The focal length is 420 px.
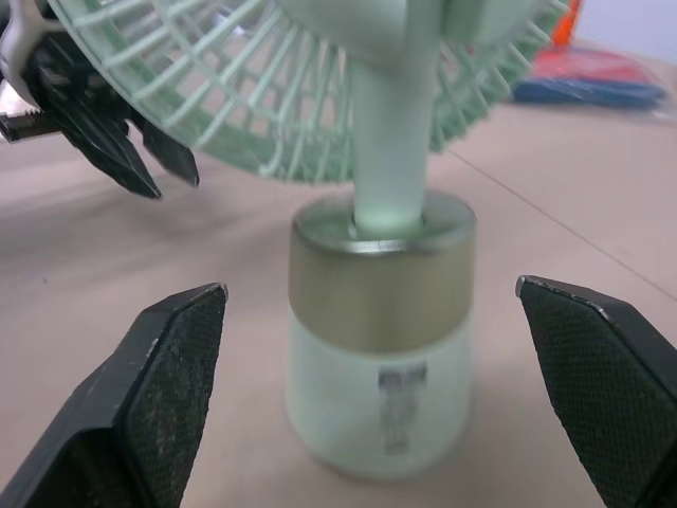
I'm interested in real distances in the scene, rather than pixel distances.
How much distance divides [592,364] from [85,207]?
1.134ft

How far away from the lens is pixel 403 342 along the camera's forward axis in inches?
4.80

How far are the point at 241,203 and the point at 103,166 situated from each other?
9.6 centimetres

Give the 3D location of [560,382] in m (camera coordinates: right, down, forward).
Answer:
(0.044, 0.026, 0.082)

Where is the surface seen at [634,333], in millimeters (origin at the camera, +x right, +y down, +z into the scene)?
(47, 13, 66)

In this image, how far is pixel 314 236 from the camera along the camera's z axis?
117 millimetres

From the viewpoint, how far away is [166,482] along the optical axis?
0.209 feet

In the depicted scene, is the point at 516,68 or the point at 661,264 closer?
the point at 516,68

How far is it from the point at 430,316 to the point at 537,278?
1.36 inches

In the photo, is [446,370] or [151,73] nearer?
[151,73]

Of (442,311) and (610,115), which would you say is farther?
(610,115)

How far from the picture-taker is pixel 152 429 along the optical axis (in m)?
0.061

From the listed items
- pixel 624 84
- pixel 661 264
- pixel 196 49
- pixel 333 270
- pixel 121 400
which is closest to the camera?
pixel 121 400

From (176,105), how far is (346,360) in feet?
0.277

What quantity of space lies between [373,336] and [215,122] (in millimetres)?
72

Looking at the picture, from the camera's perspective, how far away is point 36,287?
24.8 cm

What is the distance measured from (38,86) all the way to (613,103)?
18.39 inches

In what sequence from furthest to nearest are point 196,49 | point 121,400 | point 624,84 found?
point 624,84 > point 196,49 > point 121,400

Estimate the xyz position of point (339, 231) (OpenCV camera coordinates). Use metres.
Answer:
(0.000, -0.007, 0.120)

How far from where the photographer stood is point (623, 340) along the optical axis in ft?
0.215

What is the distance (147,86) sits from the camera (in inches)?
3.67

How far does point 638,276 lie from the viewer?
0.223 m

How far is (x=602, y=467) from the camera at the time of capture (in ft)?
0.228
